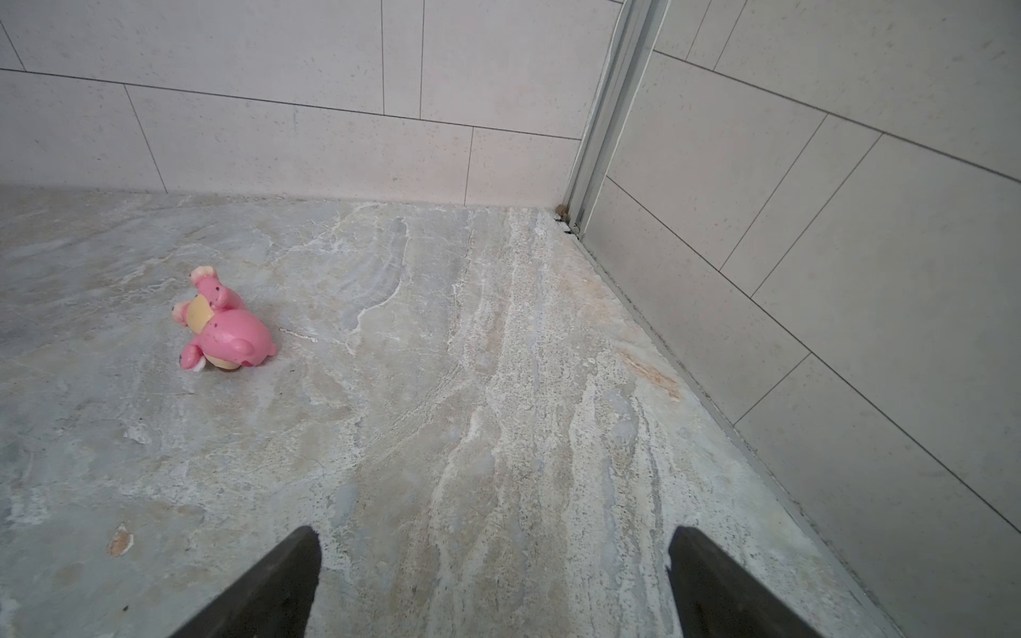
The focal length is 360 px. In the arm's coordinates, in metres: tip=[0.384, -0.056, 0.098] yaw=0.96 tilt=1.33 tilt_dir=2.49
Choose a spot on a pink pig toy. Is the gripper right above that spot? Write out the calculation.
Pink pig toy: at (232, 340)
Going straight down, the gripper lands at: (464, 632)
Gap right in the image ~ -0.143 m
Gap up in the image ~ 0.110 m
Image right, in the arm's axes = (cos(yaw), sin(yaw)) = (cos(0.96), sin(0.96)) = (0.574, 0.819)
Image up, in the arm's axes = (-sin(yaw), cos(yaw)) = (-0.819, 0.574)
Move = gap right * image right + gap up * image up = -0.143 * (0.574, 0.819) + 0.110 * (-0.819, 0.574) = (-0.172, -0.054) m
Goal = tip + move = (0.384, -0.056) + (-0.172, -0.054) = (0.212, -0.110) m
Distance to move = sqrt((-0.172)**2 + (-0.054)**2) = 0.180 m
Lined up (within 0.02 m)? 0.180 >= 0.02, so no
